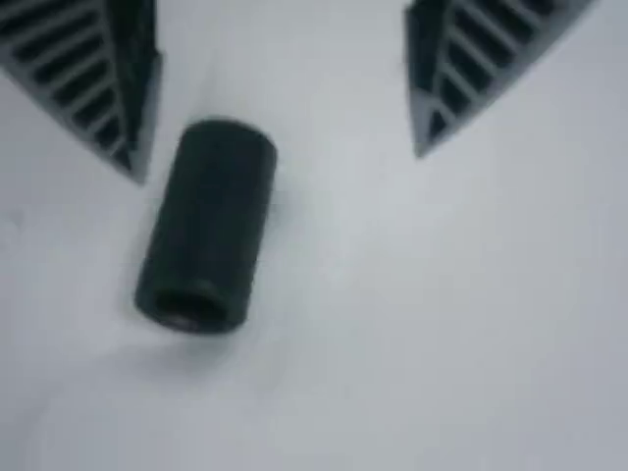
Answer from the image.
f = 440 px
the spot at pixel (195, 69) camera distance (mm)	149
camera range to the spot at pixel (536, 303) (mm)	191
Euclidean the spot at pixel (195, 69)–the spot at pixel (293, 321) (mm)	110
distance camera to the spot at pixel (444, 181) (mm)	167
